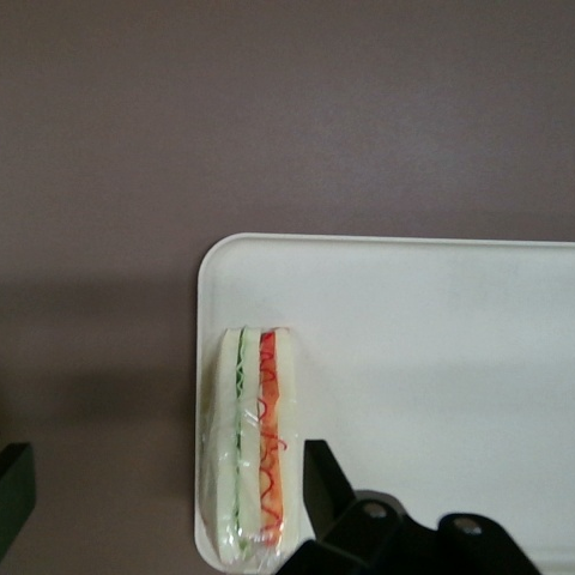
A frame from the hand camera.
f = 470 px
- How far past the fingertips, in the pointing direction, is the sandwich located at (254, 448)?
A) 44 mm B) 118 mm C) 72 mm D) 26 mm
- B
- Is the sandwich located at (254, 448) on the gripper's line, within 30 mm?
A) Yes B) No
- B
